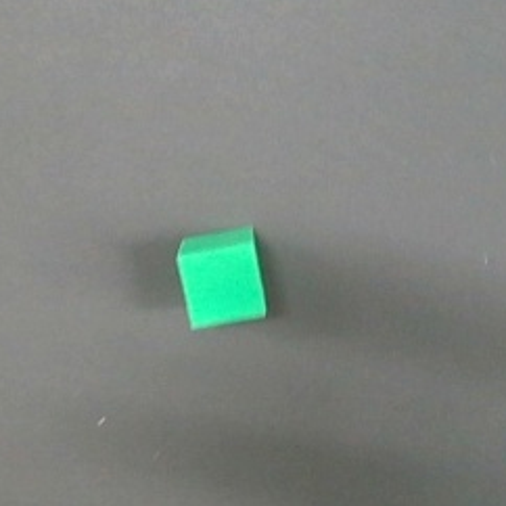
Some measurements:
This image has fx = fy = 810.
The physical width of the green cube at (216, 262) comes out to 1.4 inches.
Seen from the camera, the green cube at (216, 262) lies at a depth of 14.5 inches.
